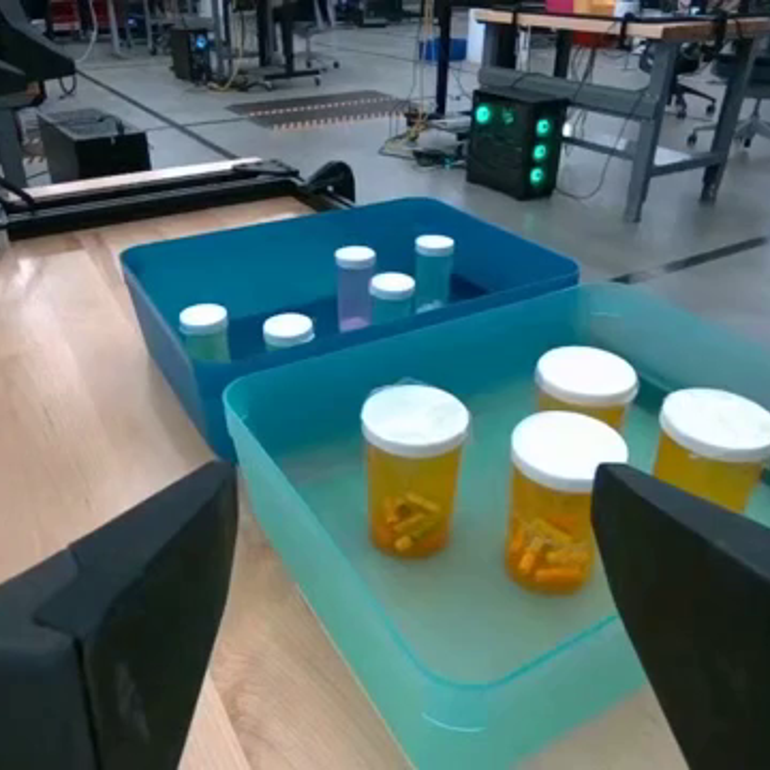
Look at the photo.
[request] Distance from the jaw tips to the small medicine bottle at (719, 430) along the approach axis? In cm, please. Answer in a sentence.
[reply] Looking down the gripper's axis, the fingertips are behind the small medicine bottle at (719, 430) by 16.0 centimetres.
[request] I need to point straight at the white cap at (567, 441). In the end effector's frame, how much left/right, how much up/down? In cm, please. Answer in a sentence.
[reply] The alignment correction needed for the white cap at (567, 441) in the gripper frame is 7.7 centimetres right and 6.4 centimetres down.
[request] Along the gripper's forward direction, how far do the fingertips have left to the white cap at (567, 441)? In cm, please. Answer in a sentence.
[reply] Along the gripper's pointing direction, the white cap at (567, 441) lies ahead of the fingertips by 15.3 centimetres.
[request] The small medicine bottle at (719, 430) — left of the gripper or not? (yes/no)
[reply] no
